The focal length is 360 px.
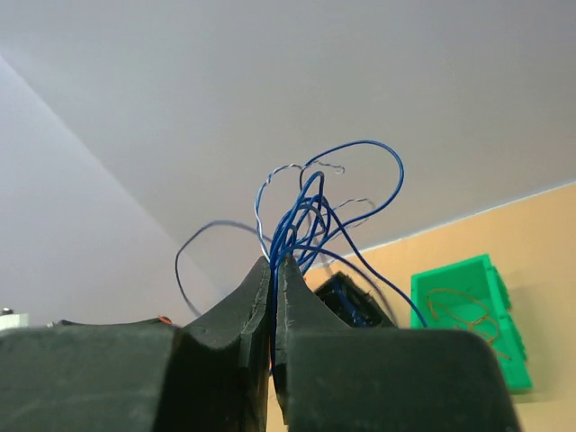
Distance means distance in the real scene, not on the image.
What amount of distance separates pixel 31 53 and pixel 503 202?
115.2cm

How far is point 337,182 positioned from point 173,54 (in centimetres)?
45.1

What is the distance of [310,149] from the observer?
78.1 centimetres

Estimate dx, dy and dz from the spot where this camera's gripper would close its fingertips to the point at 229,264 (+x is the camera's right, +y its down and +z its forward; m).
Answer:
(-0.180, 0.120, 0.940)

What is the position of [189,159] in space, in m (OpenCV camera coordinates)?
(-0.256, -0.150, 0.908)

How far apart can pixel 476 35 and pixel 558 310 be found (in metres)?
0.432

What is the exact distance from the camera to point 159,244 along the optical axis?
3.488ft

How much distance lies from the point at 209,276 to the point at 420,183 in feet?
2.380

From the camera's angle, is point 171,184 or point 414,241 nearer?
point 414,241

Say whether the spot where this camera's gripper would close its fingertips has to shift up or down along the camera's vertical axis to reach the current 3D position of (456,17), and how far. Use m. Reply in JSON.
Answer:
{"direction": "up", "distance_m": 0.341}

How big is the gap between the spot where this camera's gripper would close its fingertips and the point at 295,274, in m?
0.030

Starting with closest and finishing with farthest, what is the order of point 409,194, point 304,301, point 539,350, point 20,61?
point 304,301 → point 539,350 → point 409,194 → point 20,61

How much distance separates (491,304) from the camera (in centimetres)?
52.5

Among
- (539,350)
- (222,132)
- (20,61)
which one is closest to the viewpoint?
(539,350)

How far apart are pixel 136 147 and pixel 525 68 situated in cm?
87.6

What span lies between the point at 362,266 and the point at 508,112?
1.387 ft

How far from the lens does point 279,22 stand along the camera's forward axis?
0.652 m

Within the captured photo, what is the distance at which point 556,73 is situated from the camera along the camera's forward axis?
0.560 m

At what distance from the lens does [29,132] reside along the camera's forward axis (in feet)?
2.876

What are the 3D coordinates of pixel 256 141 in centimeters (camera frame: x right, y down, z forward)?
(-7.7, -17.6, 81.4)

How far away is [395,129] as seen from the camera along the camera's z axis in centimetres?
69.4

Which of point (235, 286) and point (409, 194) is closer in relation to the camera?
point (409, 194)

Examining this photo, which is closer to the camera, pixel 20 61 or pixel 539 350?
pixel 539 350

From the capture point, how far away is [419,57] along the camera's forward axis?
61.0cm

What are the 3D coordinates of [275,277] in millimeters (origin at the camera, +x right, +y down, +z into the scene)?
(-5, 19, 117)

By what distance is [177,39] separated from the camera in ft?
2.406

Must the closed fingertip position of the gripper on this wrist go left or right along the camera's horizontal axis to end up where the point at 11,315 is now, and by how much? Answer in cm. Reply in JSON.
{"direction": "left", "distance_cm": 26.6}
